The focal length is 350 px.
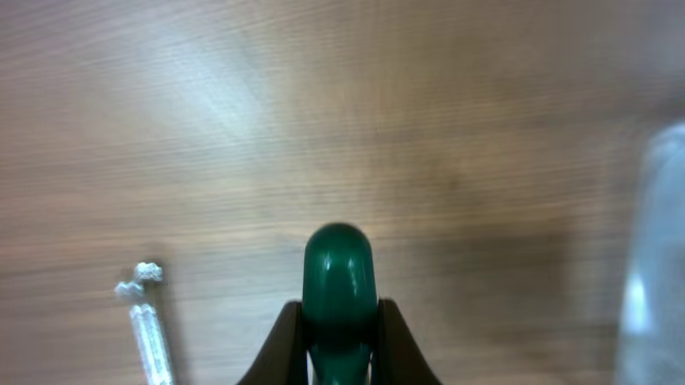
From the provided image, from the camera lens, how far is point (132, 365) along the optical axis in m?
0.200

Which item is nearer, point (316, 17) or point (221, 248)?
point (316, 17)

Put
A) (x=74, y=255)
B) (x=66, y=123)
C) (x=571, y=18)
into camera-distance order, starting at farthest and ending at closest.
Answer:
(x=74, y=255), (x=66, y=123), (x=571, y=18)

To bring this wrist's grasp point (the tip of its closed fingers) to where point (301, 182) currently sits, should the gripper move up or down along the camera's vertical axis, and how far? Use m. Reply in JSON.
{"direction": "up", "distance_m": 0.039}

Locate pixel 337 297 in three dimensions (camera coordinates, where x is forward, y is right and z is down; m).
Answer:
(0.077, -0.001, 0.023)

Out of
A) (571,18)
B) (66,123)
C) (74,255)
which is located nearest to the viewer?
(571,18)

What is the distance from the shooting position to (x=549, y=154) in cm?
14.5

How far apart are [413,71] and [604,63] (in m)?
0.073

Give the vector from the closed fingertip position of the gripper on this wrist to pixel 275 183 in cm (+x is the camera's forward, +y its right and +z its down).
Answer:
(6.5, -3.0, -3.8)

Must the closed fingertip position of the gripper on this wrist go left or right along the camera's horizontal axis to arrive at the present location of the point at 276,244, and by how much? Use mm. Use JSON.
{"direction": "left", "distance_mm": 31}

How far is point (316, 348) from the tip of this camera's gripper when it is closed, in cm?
2.5

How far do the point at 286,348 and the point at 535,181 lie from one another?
0.130 meters

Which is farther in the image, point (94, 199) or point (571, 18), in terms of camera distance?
point (94, 199)

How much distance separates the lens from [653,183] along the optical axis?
0.144m

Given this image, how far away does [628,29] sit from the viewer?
13.0cm

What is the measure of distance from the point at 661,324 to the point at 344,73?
18.7cm

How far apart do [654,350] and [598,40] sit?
0.486 ft

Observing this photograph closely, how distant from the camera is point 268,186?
0.161 meters

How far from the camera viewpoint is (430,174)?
152mm

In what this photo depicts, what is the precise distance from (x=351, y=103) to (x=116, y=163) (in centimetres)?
11.6

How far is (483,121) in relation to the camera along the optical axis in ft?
0.472

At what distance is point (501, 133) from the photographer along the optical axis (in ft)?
0.474

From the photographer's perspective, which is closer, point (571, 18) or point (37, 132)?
point (571, 18)

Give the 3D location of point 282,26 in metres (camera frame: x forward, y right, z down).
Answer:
(0.141, -0.025, -0.068)

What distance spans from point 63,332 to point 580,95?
0.288 m

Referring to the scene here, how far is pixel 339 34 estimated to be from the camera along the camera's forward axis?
0.140 metres

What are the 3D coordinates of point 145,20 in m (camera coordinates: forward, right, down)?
(0.145, -0.084, -0.073)
